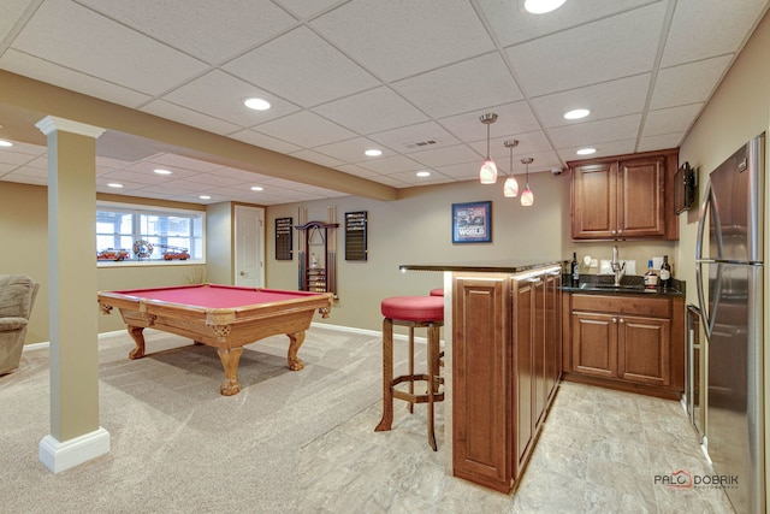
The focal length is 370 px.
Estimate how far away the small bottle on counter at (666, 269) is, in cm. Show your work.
Edges: (664, 255), (666, 287)
Real size: about 32.4 cm
Size in pixels = sqrt((666 - 664)^2 + (287 - 255)^2) = 32 px
Distance = focal length * real size / size in pixels = 370 * 32.4 / 32 = 374.6 cm
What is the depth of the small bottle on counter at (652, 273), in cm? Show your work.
Edges: (652, 258), (650, 288)
Real size: about 29.5 cm
Size in pixels = sqrt((652 - 650)^2 + (288 - 258)^2) = 30 px
Distance = focal length * real size / size in pixels = 370 * 29.5 / 30 = 363.8 cm
